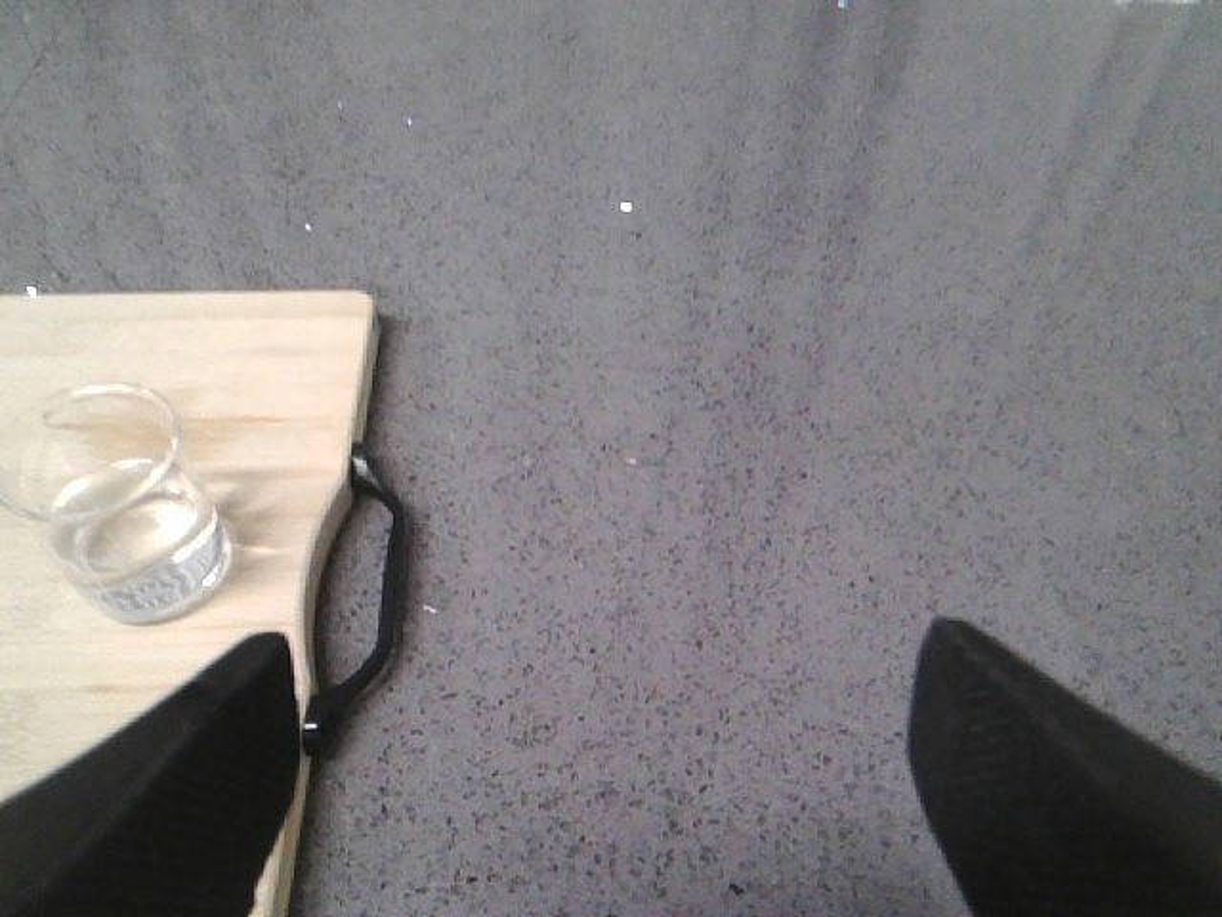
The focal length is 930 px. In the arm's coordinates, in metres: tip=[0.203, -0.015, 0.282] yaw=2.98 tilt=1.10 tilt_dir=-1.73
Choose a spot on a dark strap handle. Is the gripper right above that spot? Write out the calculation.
Dark strap handle: pixel (329, 705)
Going straight down, the gripper lands: below the image
Error right in the image ≈ -0.087 m
Error up in the image ≈ 0.076 m
Image right, in the arm's axes = (cos(yaw), sin(yaw)) = (cos(2.98), sin(2.98)) = (-0.987, 0.161)
Image up, in the arm's axes = (-sin(yaw), cos(yaw)) = (-0.161, -0.987)
Move = error right × image right + error up × image up = -0.087 × (-0.987, 0.161) + 0.076 × (-0.161, -0.987) = (0.074, -0.089) m
Target = tip + move = (0.203, -0.015) + (0.074, -0.089) = (0.277, -0.104) m
Distance to move = √(0.074² + (-0.089)²) = 0.116 m
Lined up (within 0.02 m)? 0.116 ≥ 0.02, so no
